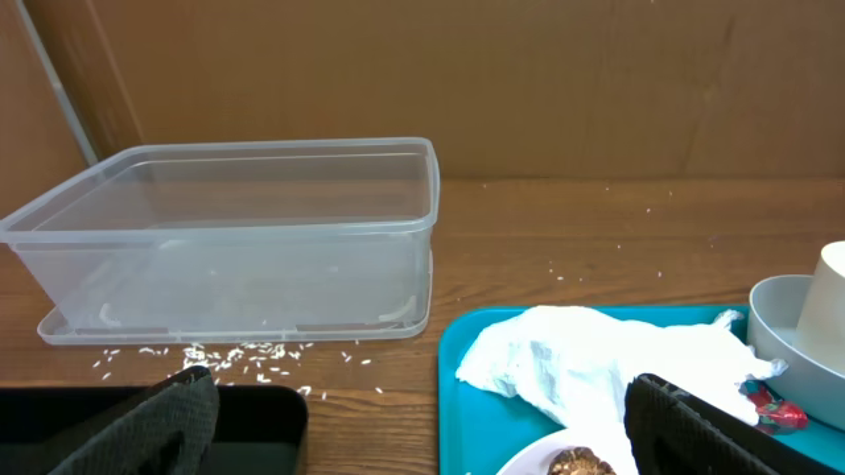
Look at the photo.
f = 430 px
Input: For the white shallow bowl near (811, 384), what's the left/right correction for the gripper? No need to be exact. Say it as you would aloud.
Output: twenty-three centimetres to the right
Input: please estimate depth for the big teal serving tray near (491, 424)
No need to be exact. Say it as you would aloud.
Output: twenty-seven centimetres
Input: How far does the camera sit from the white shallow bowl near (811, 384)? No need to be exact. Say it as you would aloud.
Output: twenty-five centimetres
